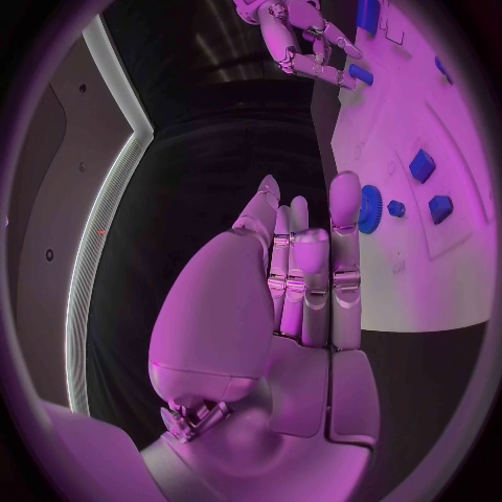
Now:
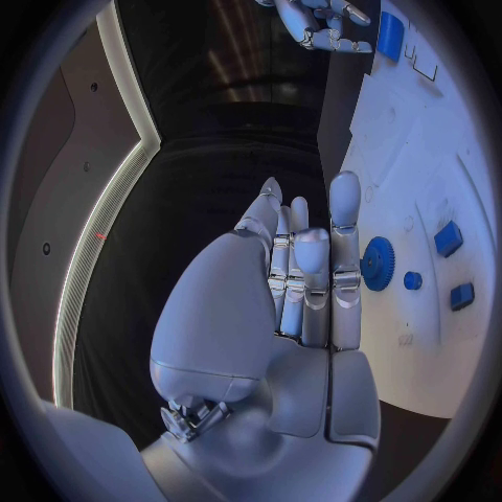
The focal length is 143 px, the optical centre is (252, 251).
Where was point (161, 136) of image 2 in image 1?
[154, 125]
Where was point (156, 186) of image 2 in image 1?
[153, 175]
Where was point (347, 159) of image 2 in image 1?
[338, 126]
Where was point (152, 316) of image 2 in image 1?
[160, 299]
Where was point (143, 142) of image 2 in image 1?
[136, 134]
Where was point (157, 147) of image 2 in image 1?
[150, 137]
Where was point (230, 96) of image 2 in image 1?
[221, 77]
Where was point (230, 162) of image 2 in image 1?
[226, 142]
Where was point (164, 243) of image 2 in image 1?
[166, 227]
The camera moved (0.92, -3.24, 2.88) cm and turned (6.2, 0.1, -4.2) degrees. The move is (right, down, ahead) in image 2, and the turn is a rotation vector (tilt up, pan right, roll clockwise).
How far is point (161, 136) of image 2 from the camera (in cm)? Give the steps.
Same point in image 1: (154, 125)
Lens distortion: too large to triangulate
Depth by eye ≈ 142.2 cm
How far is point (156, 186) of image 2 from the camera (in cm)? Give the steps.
Same point in image 1: (153, 175)
Lens distortion: too large to triangulate
Depth by eye ≈ 110.6 cm
